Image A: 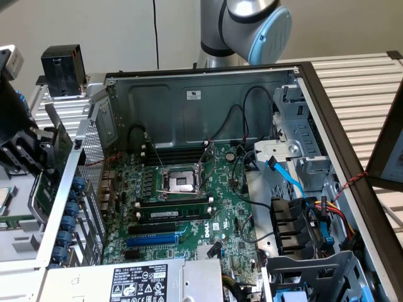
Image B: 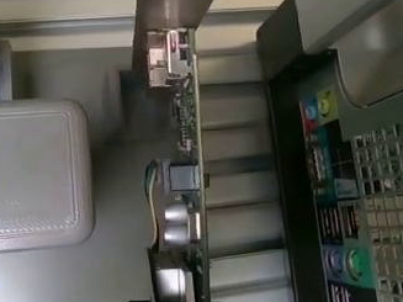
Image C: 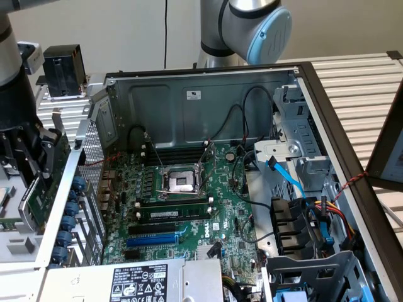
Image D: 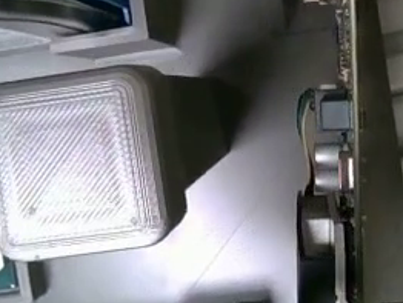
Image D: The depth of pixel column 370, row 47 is 222 mm.
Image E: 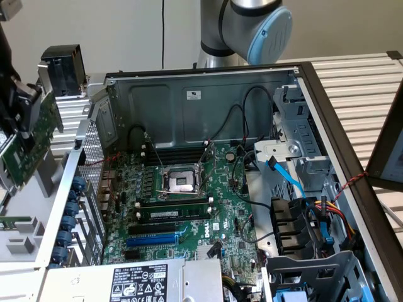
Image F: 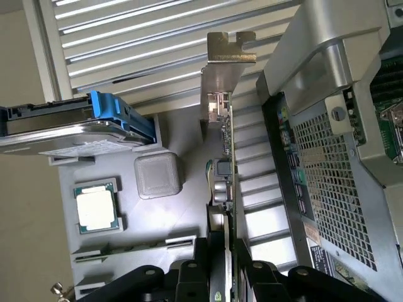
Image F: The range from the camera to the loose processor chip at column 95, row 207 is 288 mm.
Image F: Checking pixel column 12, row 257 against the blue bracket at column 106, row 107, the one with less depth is the blue bracket at column 106, row 107.
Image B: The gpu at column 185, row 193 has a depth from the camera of 128 mm.
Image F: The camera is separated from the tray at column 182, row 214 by 300 mm.
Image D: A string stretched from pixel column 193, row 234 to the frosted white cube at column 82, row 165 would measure 150 mm.
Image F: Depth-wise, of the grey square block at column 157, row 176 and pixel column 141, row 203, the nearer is the grey square block at column 157, row 176.
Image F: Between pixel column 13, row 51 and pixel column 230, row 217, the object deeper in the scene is pixel column 13, row 51.
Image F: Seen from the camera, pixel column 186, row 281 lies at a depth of 87 mm.
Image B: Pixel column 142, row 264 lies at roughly 227 mm from the camera.
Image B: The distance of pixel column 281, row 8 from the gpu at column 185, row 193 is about 135 mm.
